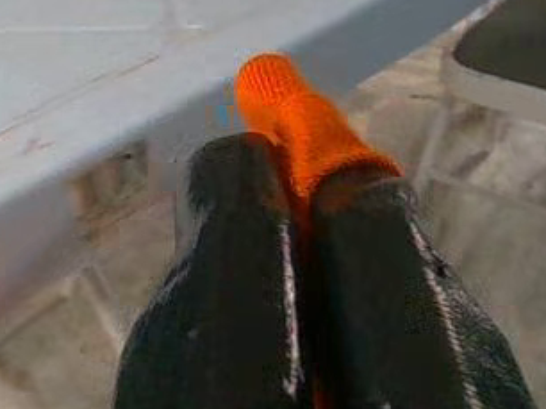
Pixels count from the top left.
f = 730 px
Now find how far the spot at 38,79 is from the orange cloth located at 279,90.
Taking depth into account, the orange cloth located at 279,90 and the spot at 38,79 are 183 mm apart.
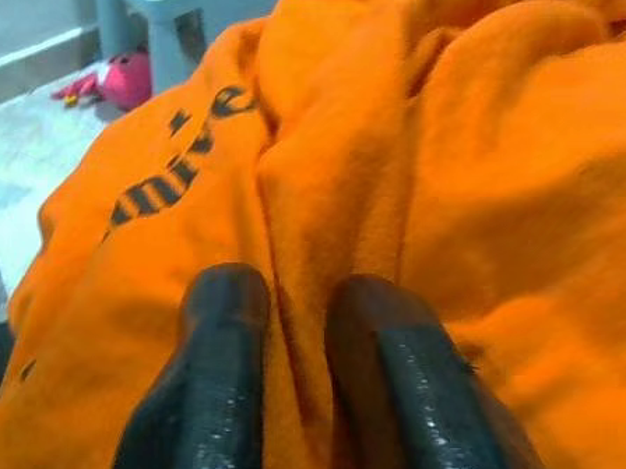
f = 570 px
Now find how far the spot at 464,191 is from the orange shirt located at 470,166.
Taking depth into account, the orange shirt located at 470,166 and the spot at 464,191 are 6 mm apart.
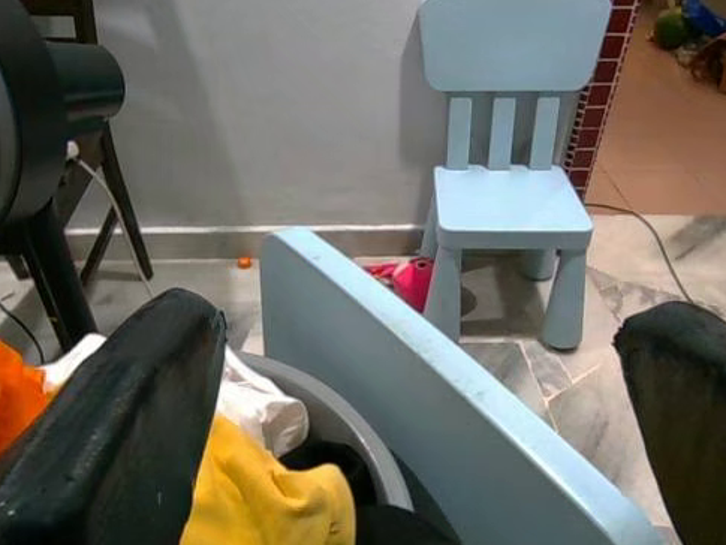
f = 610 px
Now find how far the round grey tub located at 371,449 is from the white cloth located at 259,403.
Taking depth into account, the white cloth located at 259,403 and the round grey tub located at 371,449 are 83 mm apart.
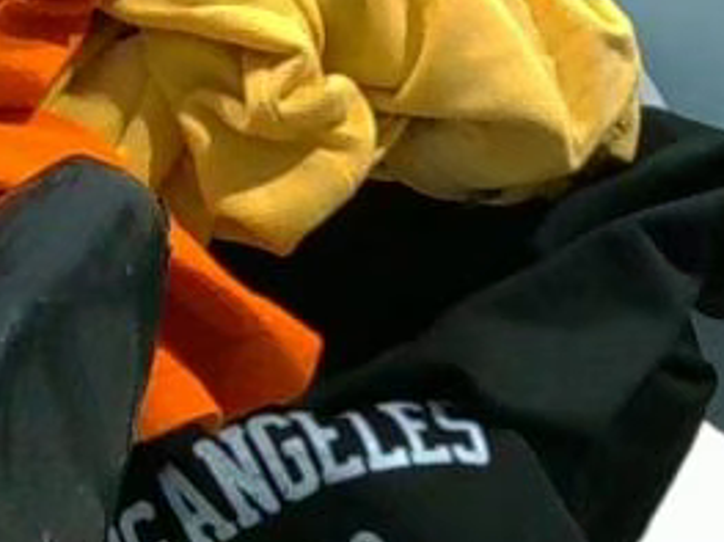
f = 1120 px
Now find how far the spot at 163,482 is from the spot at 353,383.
Taking depth into account, the spot at 353,383 and the spot at 163,482 are 60 mm apart.
